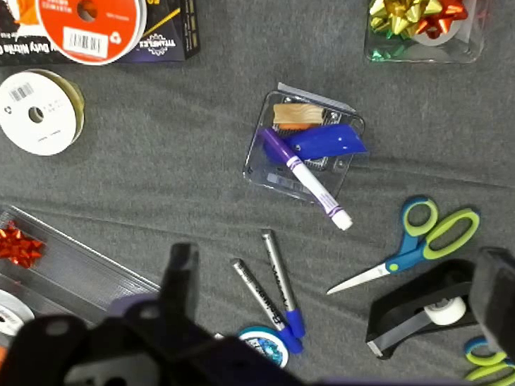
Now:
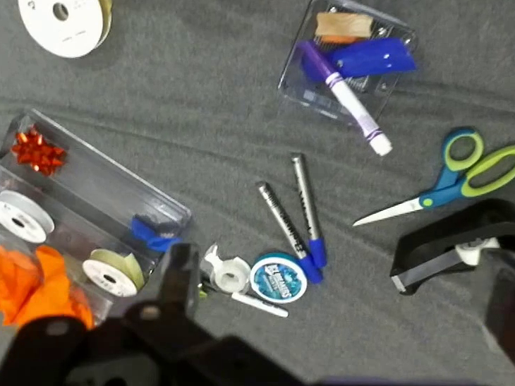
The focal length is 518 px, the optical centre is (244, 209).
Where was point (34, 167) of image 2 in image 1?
[14, 261]
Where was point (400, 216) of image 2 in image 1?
[370, 282]
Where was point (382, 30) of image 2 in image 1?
[332, 117]
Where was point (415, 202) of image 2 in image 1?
[382, 268]
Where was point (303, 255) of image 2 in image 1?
[281, 326]
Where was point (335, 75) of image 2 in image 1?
[294, 159]
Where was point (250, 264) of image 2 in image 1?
hidden
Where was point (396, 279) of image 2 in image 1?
[371, 344]
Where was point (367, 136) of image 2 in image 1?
[329, 212]
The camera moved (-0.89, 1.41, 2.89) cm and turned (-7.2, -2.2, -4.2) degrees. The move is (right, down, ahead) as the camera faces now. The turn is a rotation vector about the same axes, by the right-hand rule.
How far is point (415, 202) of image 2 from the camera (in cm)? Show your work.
In image 1: (382, 268)
Lens distortion: small
Corrected for the turn = (382, 268) rotated by (7.2, 2.2, 4.2) degrees = (400, 214)
Disparity in x = 400 − 415 = -15 px
Pixels from centre = 400 − 244 = 156 px
Depth = (focal length × move right − pixels from centre × move ahead) / disparity = (518 × (-0.89) − 156 × 2.89) / (-15) = (-461.02 − 450.84) / (-15) = -911.86 / (-15) = 60.8 cm
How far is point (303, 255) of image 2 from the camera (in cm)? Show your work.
In image 1: (281, 326)
Lens distortion: small
Corrected for the turn = (281, 326) rotated by (7.2, 2.2, 4.2) degrees = (294, 262)
Disparity in x = 294 − 303 = -9 px, too small to triangulate
Depth ≈ 68.2 cm
